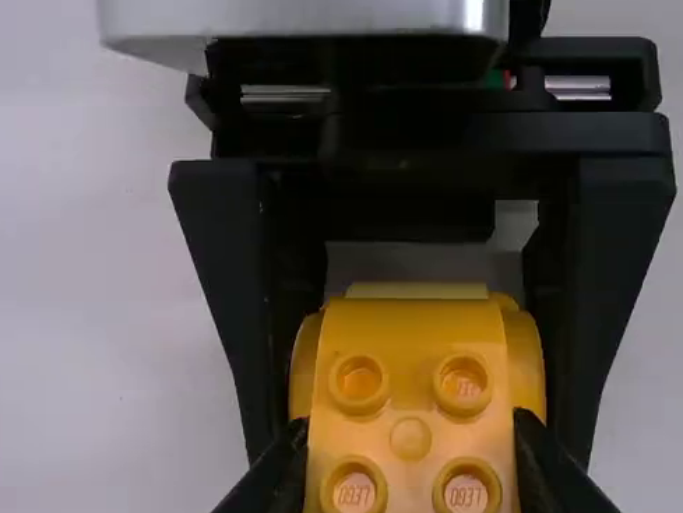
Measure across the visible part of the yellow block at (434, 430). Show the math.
Actual span ≈ 3.2 cm
Edges: (310, 430), (513, 430)
Apparent span = 513 - 310 = 203 px
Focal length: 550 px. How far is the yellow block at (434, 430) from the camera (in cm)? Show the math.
Distance from the camera = focal length × actual span / apparent span = 550 × 3.2 / 203 = 8.7 cm
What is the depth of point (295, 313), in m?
0.129
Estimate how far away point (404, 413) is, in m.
0.087
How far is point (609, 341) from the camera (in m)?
0.104
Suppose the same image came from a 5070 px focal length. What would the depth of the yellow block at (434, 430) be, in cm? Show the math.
Distance from the camera = focal length × actual span / apparent span = 5070 × 3.2 / 203 = 79.9 cm
